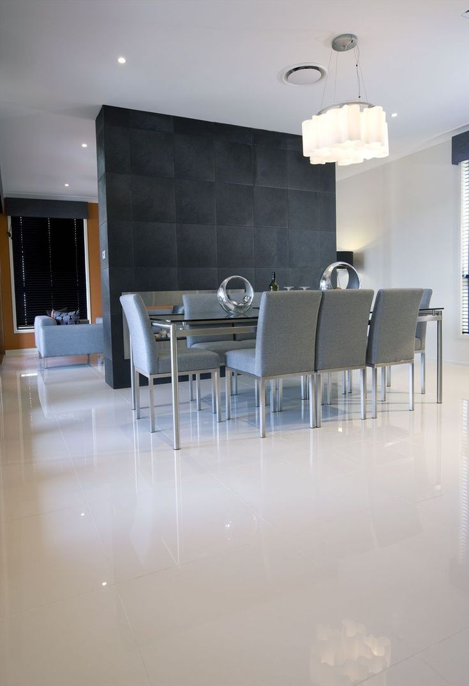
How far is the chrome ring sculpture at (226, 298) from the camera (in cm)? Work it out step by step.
Opposite edges: (235, 275), (235, 314)
Physical size ≈ 28.3 cm
Apparent size = 314 − 275 = 39 px
Focal length ≈ 480 px
Depth = focal length × physical size ÷ apparent size = 480 × 28.3 ÷ 39 = 348.3 cm
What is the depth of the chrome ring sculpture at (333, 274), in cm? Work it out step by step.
Opposite edges: (320, 280), (360, 280)
Physical size ≈ 29.6 cm
Apparent size = 360 − 320 = 40 px
Depth = focal length × physical size ÷ apparent size = 480 × 29.6 ÷ 40 = 355.2 cm
